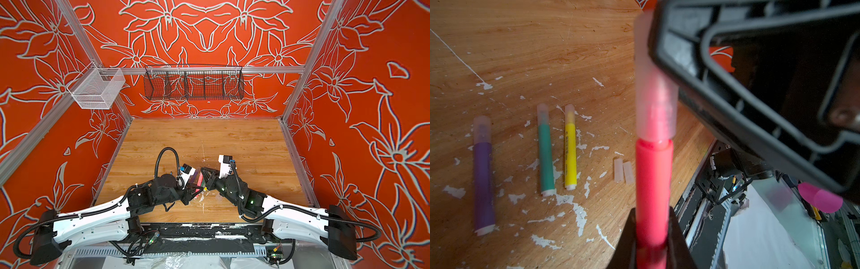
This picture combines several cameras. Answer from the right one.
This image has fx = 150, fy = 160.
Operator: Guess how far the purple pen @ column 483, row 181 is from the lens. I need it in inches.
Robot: Estimated at 6.9 inches.
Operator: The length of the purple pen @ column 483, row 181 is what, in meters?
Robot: My estimate is 0.134 meters.
